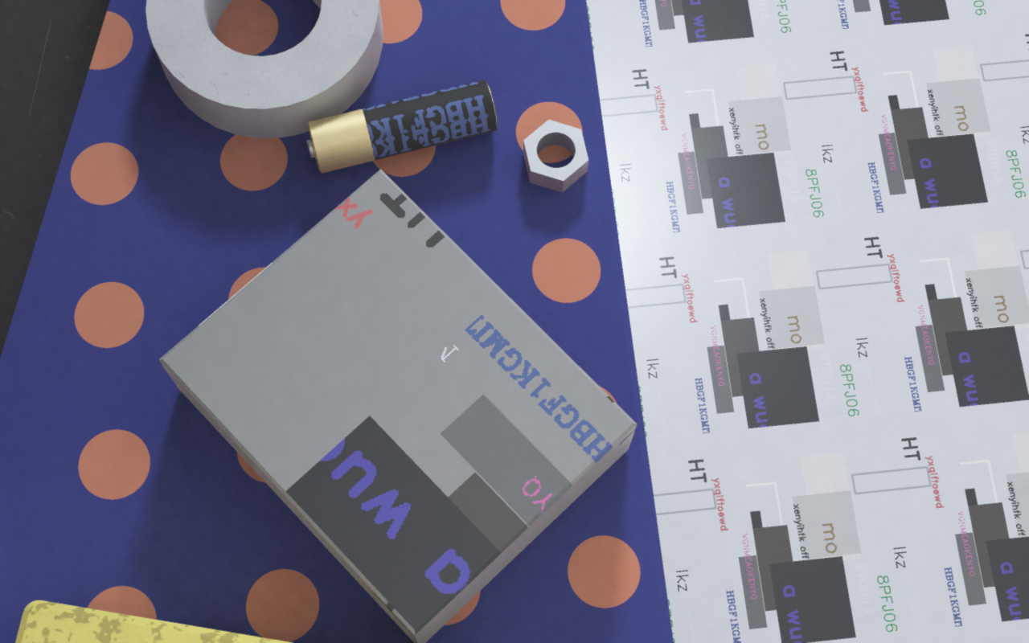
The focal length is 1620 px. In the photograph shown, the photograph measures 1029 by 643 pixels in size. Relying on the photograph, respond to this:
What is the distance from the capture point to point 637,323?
4.015 feet

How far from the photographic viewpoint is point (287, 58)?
0.44 metres

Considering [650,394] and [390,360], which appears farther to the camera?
[650,394]

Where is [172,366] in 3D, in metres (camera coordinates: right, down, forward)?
(-0.084, 0.011, 0.399)

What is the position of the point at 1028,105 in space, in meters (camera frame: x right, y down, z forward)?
(0.407, -0.171, 1.284)

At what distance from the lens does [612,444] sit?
0.40 m

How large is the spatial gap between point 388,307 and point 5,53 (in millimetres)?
111

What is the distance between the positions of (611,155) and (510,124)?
82.1 cm

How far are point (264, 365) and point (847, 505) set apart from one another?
2.790 ft

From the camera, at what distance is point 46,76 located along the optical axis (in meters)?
0.42

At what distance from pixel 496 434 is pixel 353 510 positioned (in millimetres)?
39

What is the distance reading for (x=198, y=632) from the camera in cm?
38.3

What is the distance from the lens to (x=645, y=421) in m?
1.20

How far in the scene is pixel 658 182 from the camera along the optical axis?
4.131 ft

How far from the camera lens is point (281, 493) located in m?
0.40

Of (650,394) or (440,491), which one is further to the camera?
(650,394)

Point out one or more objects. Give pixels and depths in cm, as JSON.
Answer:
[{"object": "box", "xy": [400, 405], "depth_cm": 39.7}, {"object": "battery", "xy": [402, 126], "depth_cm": 43.6}]

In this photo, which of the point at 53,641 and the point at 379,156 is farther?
the point at 379,156
